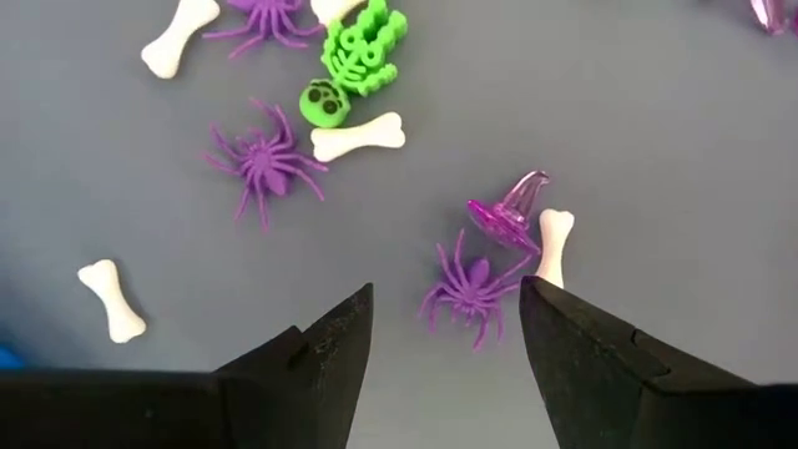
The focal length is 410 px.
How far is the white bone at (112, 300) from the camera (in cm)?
12.0
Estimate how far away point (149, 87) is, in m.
0.111
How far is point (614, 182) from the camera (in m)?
0.112
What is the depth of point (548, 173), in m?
0.112
